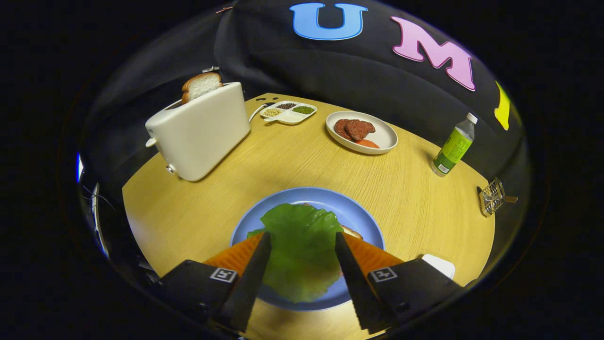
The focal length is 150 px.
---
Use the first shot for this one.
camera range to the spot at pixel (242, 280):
64mm
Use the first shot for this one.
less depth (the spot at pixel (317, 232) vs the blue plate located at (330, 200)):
the spot at pixel (317, 232)
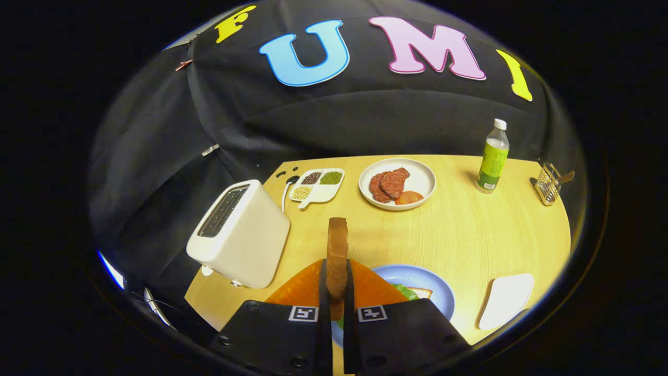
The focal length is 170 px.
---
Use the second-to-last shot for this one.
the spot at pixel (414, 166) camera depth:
315mm
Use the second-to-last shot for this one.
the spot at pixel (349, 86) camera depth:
480mm
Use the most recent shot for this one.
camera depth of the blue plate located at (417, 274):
221mm
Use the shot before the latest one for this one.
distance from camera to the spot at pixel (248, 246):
113mm
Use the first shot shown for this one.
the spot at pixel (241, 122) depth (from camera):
309mm
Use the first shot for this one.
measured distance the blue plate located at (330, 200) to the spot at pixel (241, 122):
272mm
